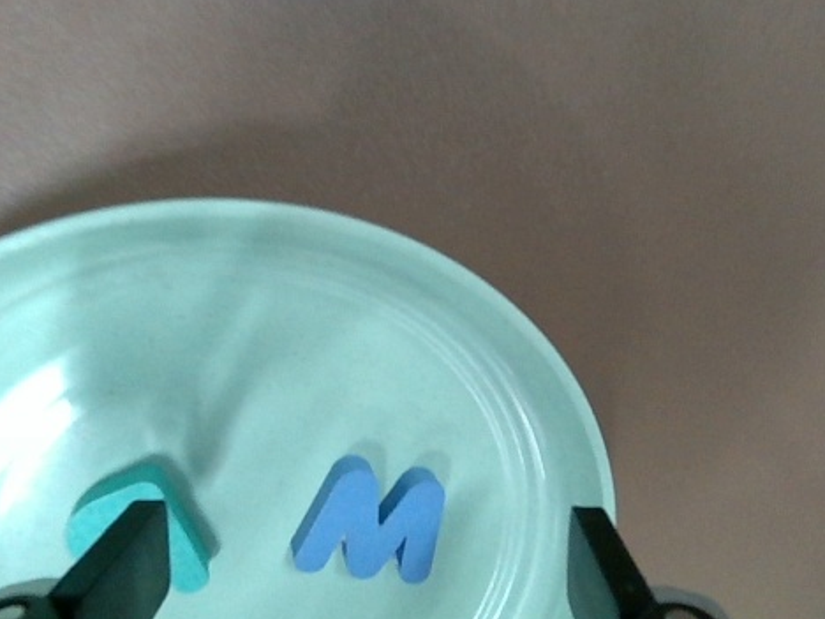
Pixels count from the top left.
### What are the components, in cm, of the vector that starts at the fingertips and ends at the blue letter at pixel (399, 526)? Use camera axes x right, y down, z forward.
(0.6, 0.2, 1.6)

